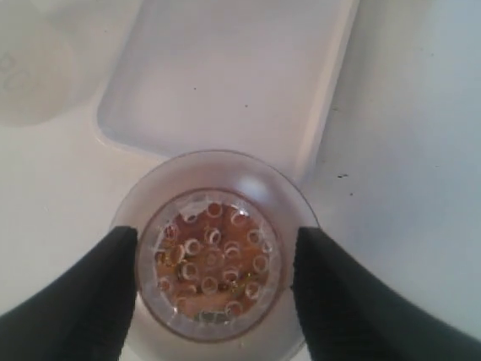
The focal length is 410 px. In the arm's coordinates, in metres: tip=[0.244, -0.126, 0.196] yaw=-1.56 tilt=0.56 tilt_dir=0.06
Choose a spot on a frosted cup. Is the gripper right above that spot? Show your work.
Frosted cup: at (7, 69)
Where the gripper would land: (219, 234)
Error right in the image ~ -0.137 m
Error up in the image ~ 0.105 m
Image right, in the arm's axes = (cos(yaw), sin(yaw)) = (cos(-1.56), sin(-1.56)) = (0.011, -1.000)
Image up, in the arm's axes = (-sin(yaw), cos(yaw)) = (1.000, 0.011)
Move = error right * image right + error up * image up = -0.137 * (0.011, -1.000) + 0.105 * (1.000, 0.011) = (0.103, 0.138) m
Goal = tip + move = (0.244, -0.126) + (0.103, 0.138) = (0.347, 0.012) m
Length of the move = sqrt(0.103**2 + 0.138**2) = 0.172 m
Lined up (within 0.02 m)? 0.172 >= 0.02, so no
